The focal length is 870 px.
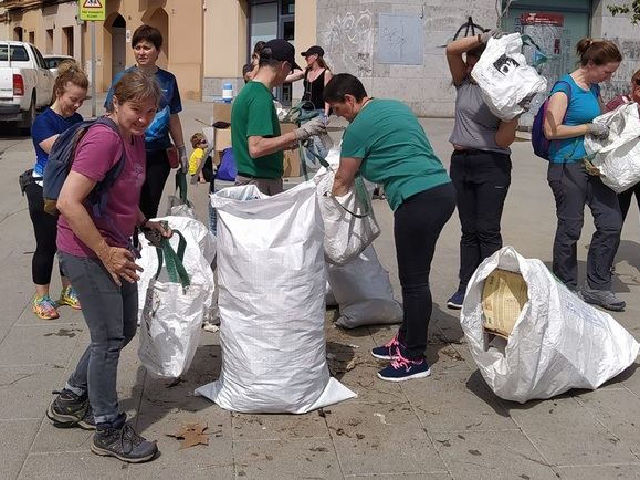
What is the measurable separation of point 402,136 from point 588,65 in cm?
206

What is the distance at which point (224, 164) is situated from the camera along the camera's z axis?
7.15 metres

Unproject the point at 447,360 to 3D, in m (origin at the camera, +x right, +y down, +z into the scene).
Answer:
(0.74, 0.70, 5.02)

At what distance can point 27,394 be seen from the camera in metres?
4.44

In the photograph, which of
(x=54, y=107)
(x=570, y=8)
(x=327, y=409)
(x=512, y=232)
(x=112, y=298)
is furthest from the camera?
(x=570, y=8)

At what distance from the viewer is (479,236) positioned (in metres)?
5.79

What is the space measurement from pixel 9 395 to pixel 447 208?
2442 mm

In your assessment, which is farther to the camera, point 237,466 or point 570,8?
point 570,8

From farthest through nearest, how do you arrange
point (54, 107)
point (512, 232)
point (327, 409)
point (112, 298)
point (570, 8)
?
point (570, 8) → point (512, 232) → point (54, 107) → point (327, 409) → point (112, 298)

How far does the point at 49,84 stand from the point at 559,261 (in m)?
16.5

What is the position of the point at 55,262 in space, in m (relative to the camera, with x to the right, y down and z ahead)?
(-2.22, 0.19, 7.28)

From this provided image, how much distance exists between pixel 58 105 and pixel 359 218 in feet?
6.59

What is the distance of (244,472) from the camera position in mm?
3600

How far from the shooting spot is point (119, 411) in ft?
13.7

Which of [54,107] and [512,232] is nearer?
[54,107]

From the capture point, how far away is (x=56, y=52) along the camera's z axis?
118 ft

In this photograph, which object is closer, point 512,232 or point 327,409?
point 327,409

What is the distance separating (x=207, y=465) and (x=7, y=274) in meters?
3.95

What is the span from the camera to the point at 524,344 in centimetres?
406

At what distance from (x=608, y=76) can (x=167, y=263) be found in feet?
11.2

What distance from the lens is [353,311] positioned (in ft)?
18.1

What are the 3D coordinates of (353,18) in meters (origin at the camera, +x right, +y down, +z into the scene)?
(0.77, -5.13, 20.03)

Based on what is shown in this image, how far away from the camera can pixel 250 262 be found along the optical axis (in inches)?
158
